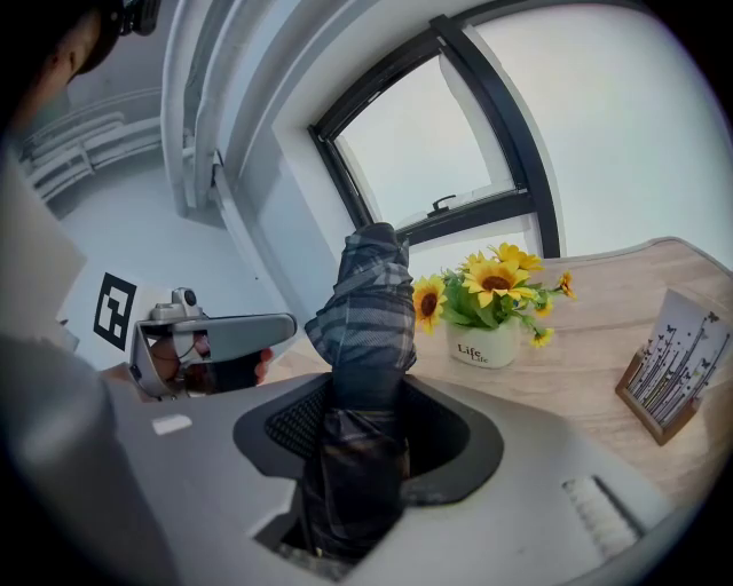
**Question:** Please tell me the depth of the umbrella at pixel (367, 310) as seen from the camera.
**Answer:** 4.0in

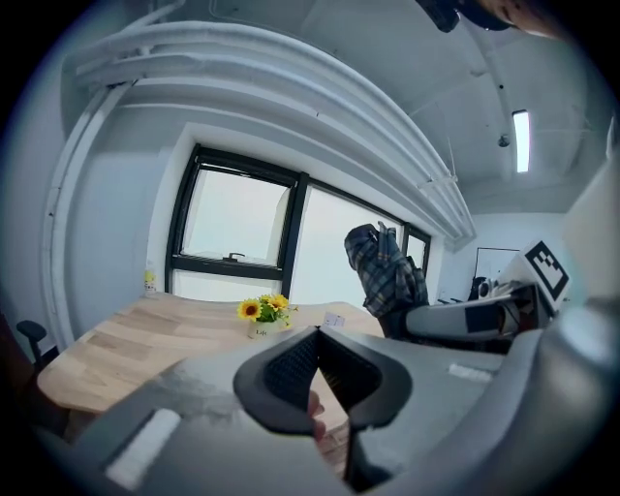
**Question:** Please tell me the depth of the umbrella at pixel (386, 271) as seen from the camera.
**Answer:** 5.3in

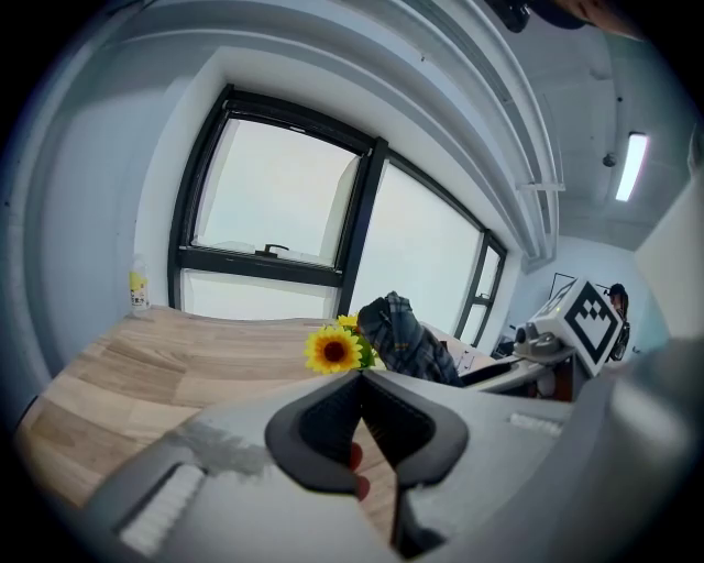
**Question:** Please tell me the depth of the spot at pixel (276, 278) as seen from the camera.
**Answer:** 31.5in

